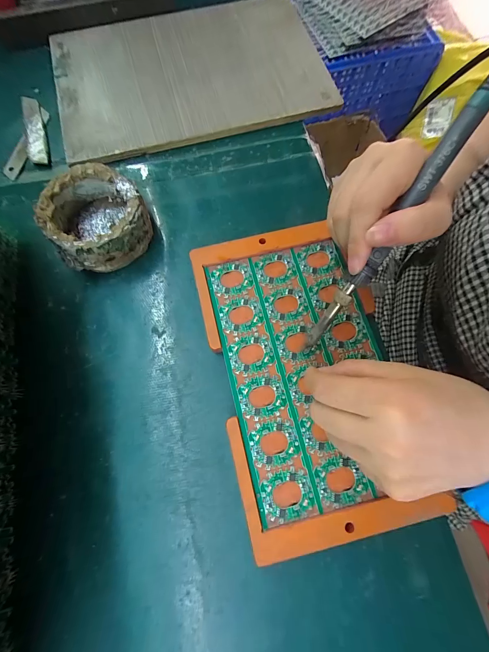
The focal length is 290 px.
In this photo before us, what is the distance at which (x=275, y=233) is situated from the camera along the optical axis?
0.840 feet

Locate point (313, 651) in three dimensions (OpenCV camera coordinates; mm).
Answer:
(44, 209, 184)

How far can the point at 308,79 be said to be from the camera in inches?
12.77

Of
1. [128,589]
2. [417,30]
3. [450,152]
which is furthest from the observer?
[417,30]

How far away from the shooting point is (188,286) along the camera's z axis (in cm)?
25.7

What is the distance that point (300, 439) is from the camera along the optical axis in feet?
0.691

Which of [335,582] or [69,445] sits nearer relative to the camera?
[335,582]

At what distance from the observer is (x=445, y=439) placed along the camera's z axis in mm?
142

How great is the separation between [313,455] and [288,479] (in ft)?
0.079

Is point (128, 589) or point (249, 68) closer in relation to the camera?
point (128, 589)

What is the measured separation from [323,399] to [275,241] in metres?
0.147

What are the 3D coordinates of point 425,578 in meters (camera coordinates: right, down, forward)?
(0.122, 0.170, 0.193)

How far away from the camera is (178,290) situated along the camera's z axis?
0.258 m

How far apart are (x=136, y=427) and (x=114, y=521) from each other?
0.214ft

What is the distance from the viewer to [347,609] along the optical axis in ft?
0.624

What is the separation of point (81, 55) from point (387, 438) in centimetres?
48.4

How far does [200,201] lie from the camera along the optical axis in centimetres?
28.5

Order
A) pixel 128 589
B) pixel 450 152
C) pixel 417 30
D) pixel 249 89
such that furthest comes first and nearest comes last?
pixel 417 30
pixel 249 89
pixel 128 589
pixel 450 152

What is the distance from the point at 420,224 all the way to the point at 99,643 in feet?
1.088

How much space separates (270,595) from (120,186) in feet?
1.089

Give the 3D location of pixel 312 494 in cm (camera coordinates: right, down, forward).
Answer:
(4.7, 11.8, 19.9)

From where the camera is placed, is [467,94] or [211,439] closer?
[211,439]

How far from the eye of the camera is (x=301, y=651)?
0.183m
